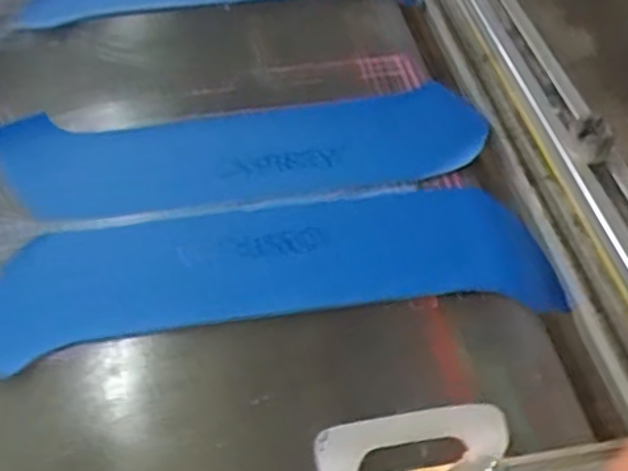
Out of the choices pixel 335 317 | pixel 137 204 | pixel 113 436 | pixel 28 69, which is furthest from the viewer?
pixel 28 69

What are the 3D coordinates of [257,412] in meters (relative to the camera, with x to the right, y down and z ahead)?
(-0.040, 0.124, 0.555)

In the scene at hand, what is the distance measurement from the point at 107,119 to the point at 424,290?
0.36 meters

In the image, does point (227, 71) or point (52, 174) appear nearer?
point (52, 174)

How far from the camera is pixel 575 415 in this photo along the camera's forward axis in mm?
555

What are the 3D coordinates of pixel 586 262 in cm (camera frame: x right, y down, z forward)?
(22.2, 2.2, 64.3)

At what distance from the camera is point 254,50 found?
0.84 m

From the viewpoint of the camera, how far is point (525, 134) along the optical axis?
0.75 m

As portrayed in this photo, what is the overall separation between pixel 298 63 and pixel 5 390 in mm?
445

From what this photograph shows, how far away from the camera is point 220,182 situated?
698mm

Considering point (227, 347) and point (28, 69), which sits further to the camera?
point (28, 69)

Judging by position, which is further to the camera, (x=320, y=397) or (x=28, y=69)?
(x=28, y=69)

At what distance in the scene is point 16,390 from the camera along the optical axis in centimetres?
55.6

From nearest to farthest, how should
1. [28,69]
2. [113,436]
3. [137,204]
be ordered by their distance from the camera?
[113,436], [137,204], [28,69]

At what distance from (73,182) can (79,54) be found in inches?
7.95

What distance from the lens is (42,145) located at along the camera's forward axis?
0.72 meters

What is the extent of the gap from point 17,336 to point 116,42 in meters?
0.38

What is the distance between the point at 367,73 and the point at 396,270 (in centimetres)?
26.5

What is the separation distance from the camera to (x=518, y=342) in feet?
1.96

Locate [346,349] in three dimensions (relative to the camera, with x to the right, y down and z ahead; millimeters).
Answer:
(24, 85, 587)

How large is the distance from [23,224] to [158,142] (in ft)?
0.46

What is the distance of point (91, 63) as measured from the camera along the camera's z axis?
0.82m

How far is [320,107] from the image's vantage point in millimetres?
774
